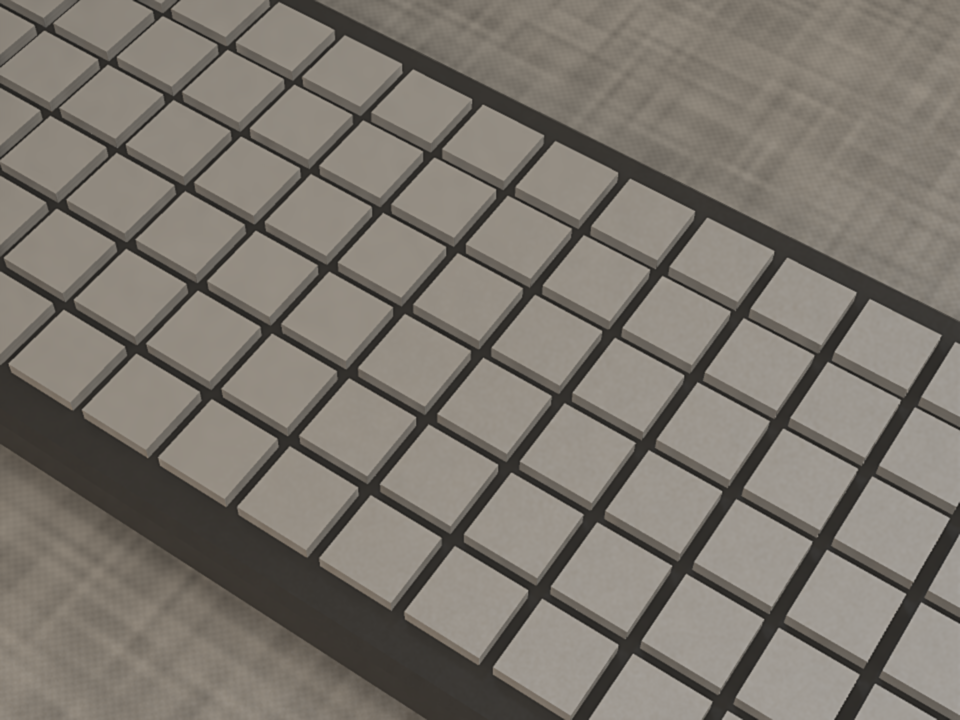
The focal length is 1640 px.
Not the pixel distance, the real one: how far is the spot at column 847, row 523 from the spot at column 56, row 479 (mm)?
~153 mm
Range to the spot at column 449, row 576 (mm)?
~298 mm
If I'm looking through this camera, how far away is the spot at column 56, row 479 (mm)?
~325 mm
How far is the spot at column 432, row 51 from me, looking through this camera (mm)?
~398 mm
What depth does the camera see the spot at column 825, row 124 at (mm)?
~387 mm
